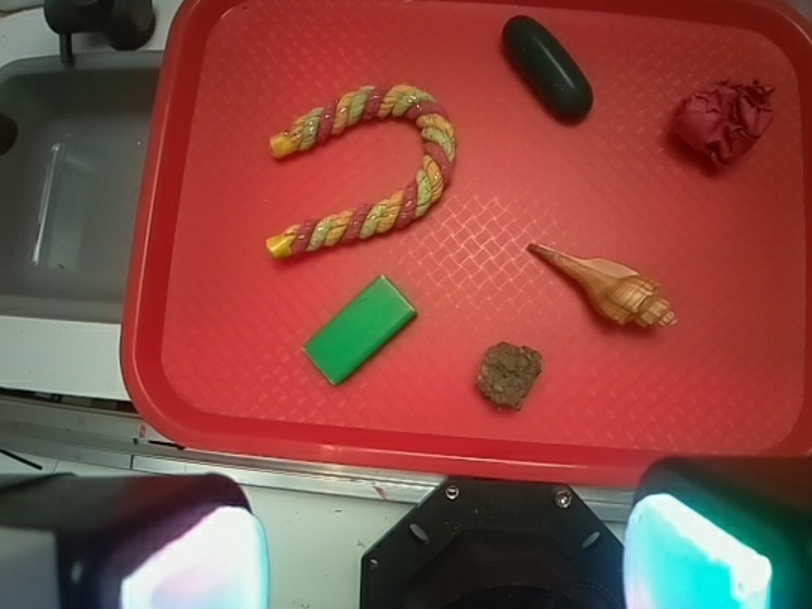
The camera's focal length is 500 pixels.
gripper opening for the red paper ... 4 centimetres
the red paper depth ... 26 centimetres
depth of the tray ... 28 centimetres
